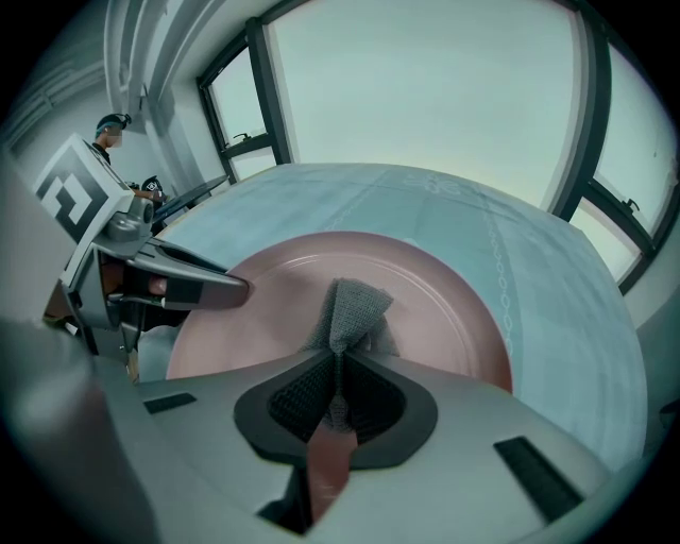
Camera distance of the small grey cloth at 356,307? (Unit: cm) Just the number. 10.9
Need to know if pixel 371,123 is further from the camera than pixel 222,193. yep
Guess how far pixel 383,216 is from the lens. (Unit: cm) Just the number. 25.3
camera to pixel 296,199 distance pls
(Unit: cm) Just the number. 34.2
